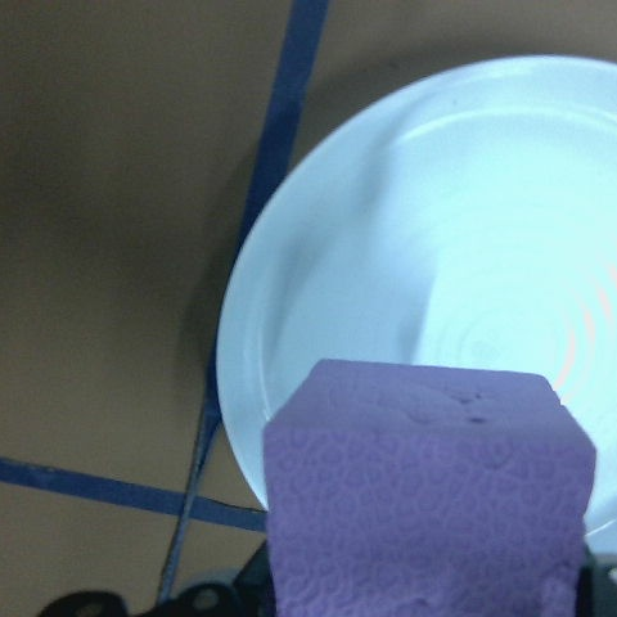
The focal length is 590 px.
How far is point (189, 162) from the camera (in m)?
0.187
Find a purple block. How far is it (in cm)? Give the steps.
Position in the image: (429, 489)
Edges: (268, 488), (590, 488)
Apparent size = 590 − 268 = 322 px
Actual size ≈ 6.0 cm
Depth = focal length × actual size / apparent size = 590 × 6.0 / 322 = 11.0 cm
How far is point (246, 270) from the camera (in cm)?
18.8
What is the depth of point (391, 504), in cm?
11.2
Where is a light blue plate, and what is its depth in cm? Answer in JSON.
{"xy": [562, 219], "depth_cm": 19.6}
